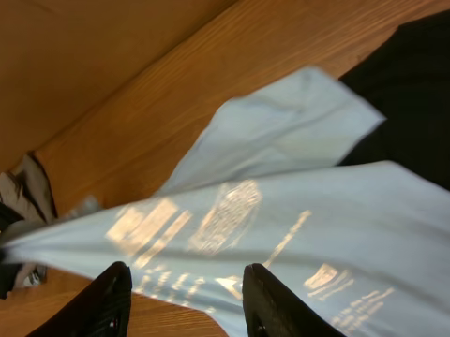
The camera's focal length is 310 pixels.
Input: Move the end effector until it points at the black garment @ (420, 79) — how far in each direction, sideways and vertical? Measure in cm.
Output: Right by 28 centimetres, then up by 2 centimetres.
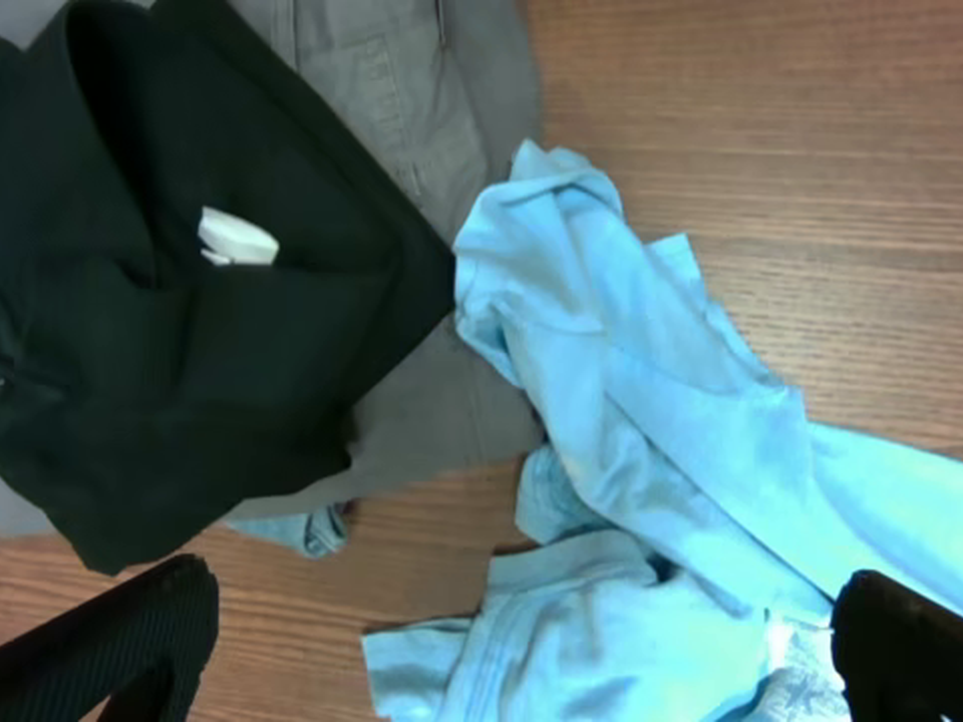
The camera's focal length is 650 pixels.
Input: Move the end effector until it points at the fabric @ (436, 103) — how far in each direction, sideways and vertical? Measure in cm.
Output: Left by 4 centimetres, then up by 5 centimetres.
